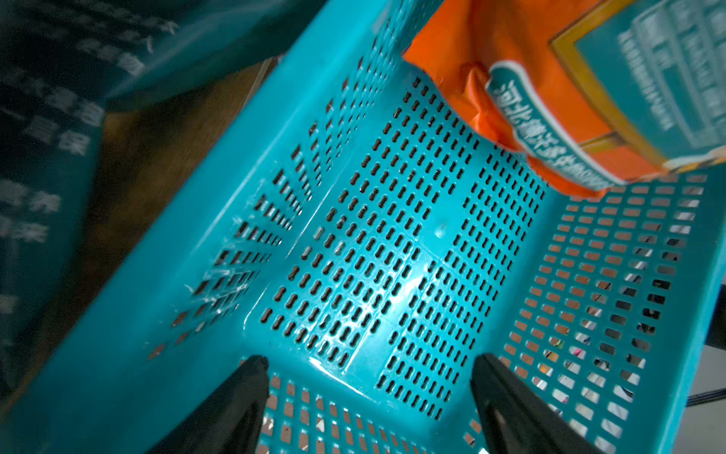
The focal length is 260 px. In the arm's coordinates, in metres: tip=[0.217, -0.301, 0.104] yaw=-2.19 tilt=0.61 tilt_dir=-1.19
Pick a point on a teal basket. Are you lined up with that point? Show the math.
Teal basket: pixel (361, 248)
Spot straight below the gripper: (320, 304)
Gap right in the image ~ 0.030 m
Gap up in the image ~ 0.037 m
Image right, in the arm's axes = (cos(yaw), sin(yaw)) = (cos(-2.19), sin(-2.19)) = (-0.580, -0.814)
Image up, in the arm's axes = (-sin(yaw), cos(yaw)) = (0.814, -0.580)
Move = gap right * image right + gap up * image up = 0.030 * (-0.580, -0.814) + 0.037 * (0.814, -0.580) = (0.013, -0.046) m
New position = tip + move = (0.217, -0.301) + (0.013, -0.046) = (0.230, -0.347) m
Length of the move = sqrt(0.013**2 + (-0.046)**2) = 0.048 m
Lined up (within 0.02 m)? 0.048 >= 0.02, so no
